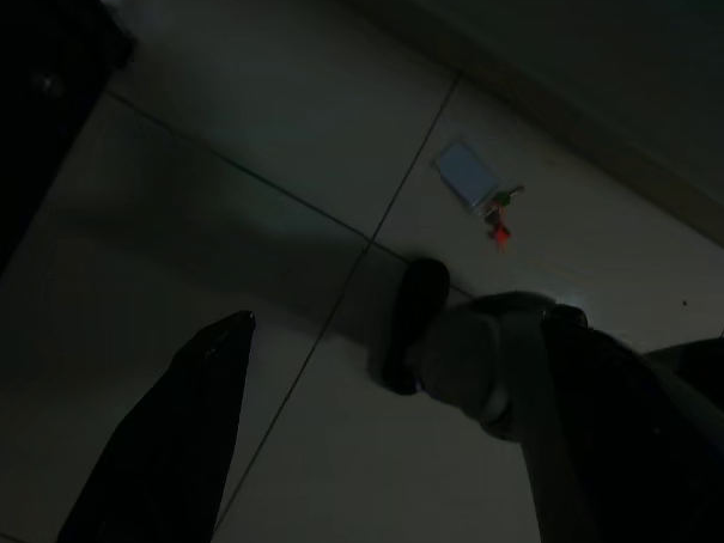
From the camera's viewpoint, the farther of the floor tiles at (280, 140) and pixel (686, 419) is the floor tiles at (280, 140).
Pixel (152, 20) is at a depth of 0.57 m.
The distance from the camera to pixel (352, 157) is 0.62 m.
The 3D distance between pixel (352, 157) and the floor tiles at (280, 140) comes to 0.09 m.
